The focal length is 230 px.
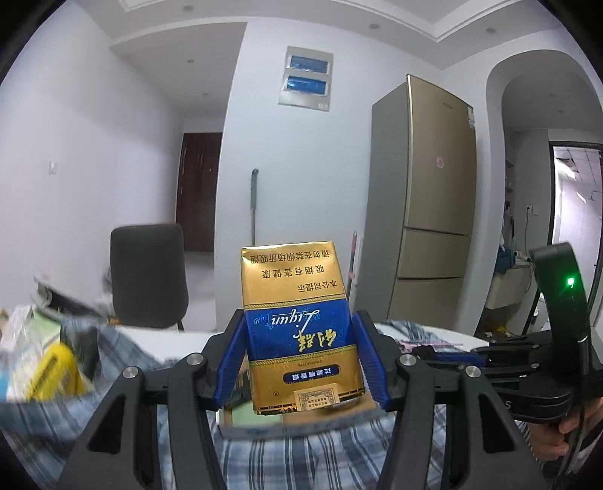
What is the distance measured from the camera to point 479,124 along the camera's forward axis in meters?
1.108

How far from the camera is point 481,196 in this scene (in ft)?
3.985

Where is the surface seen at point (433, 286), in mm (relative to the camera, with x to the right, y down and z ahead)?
(732, 178, 1121)

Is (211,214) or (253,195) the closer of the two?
(253,195)

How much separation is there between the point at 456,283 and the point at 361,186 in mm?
869

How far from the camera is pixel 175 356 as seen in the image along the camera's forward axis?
0.359 metres

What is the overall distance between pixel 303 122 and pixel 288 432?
149.7 cm

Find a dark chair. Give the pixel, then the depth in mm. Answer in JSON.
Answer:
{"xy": [149, 275], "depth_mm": 872}

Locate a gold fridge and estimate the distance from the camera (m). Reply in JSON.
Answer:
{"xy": [426, 207], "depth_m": 1.002}

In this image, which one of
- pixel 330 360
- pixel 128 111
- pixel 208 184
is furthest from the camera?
pixel 208 184

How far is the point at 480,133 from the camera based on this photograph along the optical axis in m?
1.120

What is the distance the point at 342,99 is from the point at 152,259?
146.9 centimetres

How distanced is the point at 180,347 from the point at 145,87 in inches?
116.64

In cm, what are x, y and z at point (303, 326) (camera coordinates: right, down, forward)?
(0.1, 3.5, 10.8)

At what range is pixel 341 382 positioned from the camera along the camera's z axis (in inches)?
3.93

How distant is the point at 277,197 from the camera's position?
1.375 meters

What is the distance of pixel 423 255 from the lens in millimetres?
1062

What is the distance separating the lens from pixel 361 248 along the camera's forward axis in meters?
1.533

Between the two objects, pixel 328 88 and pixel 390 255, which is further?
pixel 328 88
